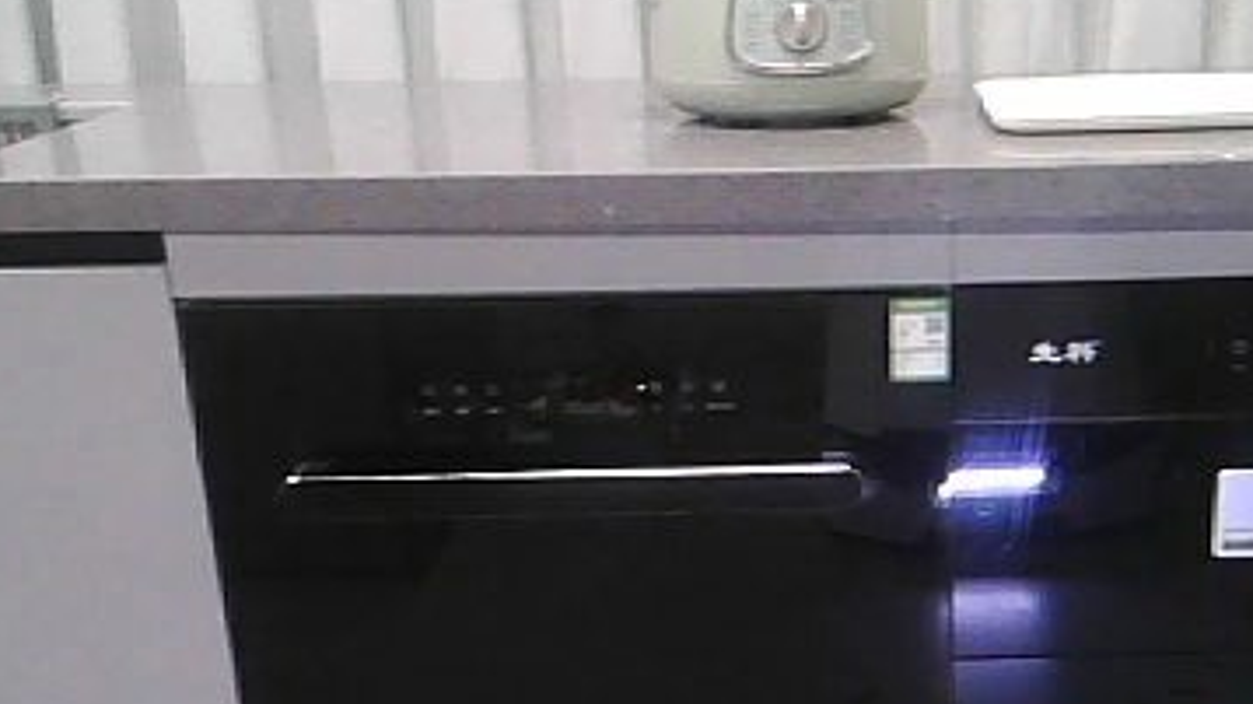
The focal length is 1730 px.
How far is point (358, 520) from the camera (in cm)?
137.0
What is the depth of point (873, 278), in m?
1.311
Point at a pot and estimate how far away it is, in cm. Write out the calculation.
Location: (764, 33)
Endpoints: (649, 35), (925, 35)
Size in pixels = 925 − 649 = 276 px
Actual size ≈ 23.7 cm
Depth = focal length × actual size ÷ size in pixels = 1730 × 23.7 ÷ 276 = 148.6 cm
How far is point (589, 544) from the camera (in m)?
1.382
